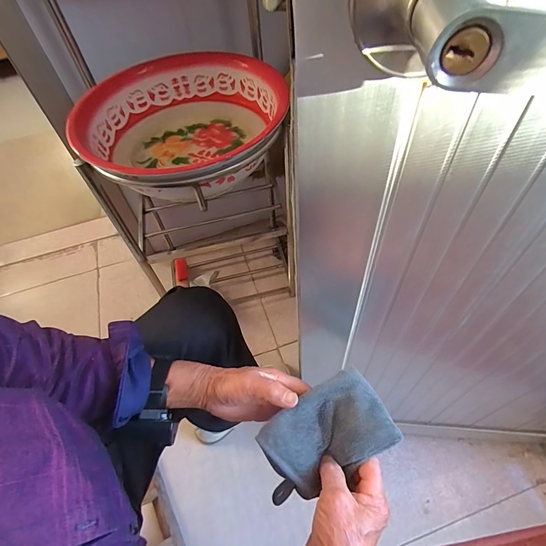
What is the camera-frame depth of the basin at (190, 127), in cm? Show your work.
Edges: (65, 126), (280, 126)
Physical size across the view ~ 41.8 cm
Apparent size = 280 - 65 = 215 px
Focal length ~ 340 px
Distance from the camera = focal length * physical size / apparent size = 340 * 41.8 / 215 = 66.1 cm
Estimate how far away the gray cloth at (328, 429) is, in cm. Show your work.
Edges: (271, 500), (388, 413)
Physical size across the view ~ 16.7 cm
Apparent size = sqrt((388 - 271)**2 + (500 - 413)**2) = 146 px
Distance from the camera = focal length * physical size / apparent size = 340 * 16.7 / 146 = 38.9 cm
